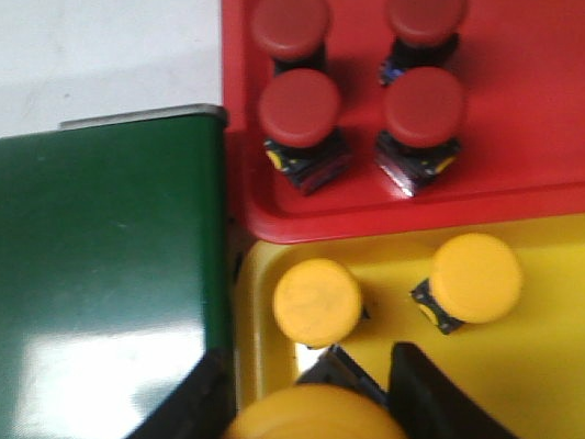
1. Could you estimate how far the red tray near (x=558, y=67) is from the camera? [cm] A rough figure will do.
Depth: 32 centimetres.
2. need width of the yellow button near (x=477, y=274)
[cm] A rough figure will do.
It's about 4 centimetres across.
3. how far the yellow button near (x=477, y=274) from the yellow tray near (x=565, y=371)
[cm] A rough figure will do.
Estimated: 10 centimetres.
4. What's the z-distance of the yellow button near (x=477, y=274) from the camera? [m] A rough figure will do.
The camera is 0.22 metres from the yellow button near (x=477, y=274).
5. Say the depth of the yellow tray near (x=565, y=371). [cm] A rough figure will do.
I'd estimate 28 centimetres.
